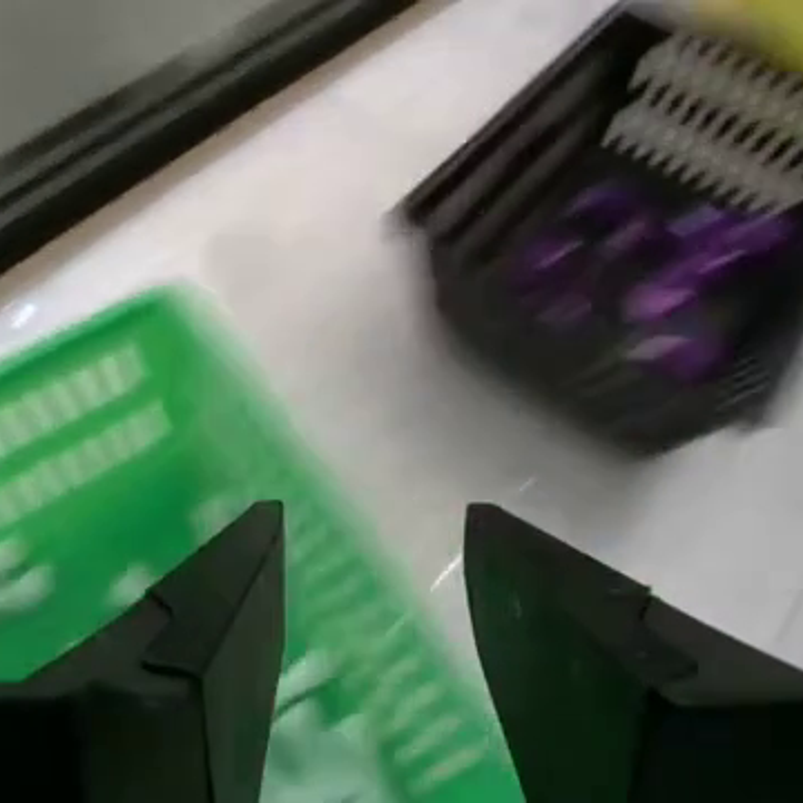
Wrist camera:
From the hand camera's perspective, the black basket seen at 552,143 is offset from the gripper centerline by 5.6 cm up.
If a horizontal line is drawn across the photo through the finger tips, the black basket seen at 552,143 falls above it.
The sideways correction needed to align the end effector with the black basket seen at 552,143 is 7.8 cm to the right.
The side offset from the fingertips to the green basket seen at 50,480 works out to 8.5 cm to the left.
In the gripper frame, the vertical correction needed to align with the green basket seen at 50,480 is 3.4 cm down.
